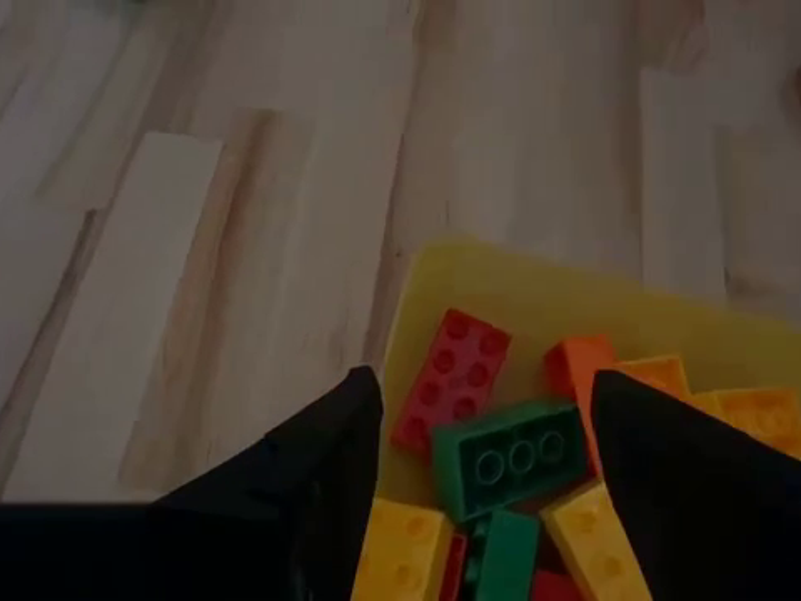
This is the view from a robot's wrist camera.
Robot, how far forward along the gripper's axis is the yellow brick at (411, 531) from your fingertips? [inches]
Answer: 2.2 in
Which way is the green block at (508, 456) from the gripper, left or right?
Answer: right
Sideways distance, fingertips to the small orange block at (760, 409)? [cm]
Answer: right 12.5 cm
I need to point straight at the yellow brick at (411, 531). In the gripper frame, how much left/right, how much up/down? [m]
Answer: left 0.022 m, down 0.087 m
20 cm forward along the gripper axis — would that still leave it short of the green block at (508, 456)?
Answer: no
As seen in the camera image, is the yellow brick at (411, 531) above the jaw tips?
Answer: no
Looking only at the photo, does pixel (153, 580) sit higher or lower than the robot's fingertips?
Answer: lower
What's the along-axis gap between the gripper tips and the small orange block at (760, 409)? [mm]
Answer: 105 mm
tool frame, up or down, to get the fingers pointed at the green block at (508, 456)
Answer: down
